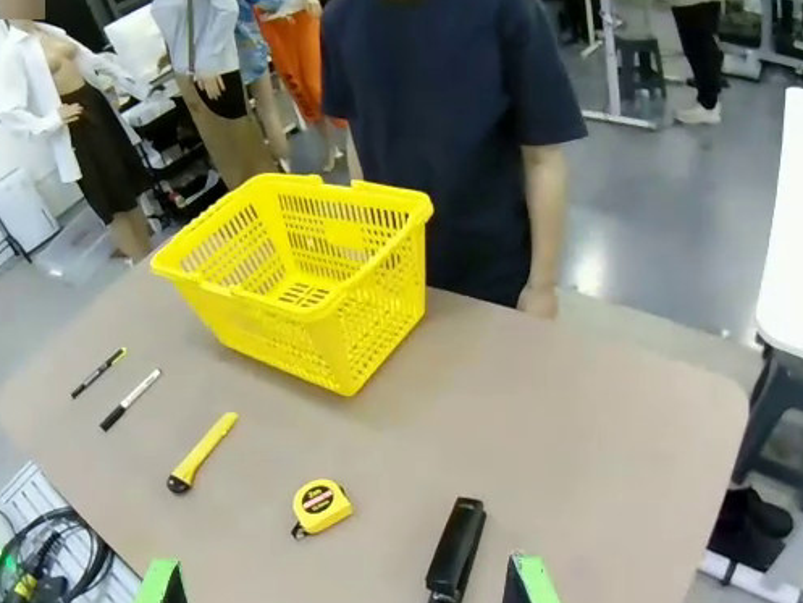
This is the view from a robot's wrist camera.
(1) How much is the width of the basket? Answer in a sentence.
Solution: The real width of the basket is roughly 0.394 metres.
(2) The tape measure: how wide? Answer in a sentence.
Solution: Edge to edge, the tape measure spans 0.061 metres.
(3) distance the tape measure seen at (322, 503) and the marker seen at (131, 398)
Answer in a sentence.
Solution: The tape measure seen at (322, 503) and the marker seen at (131, 398) sit about 0.420 metres from each other.
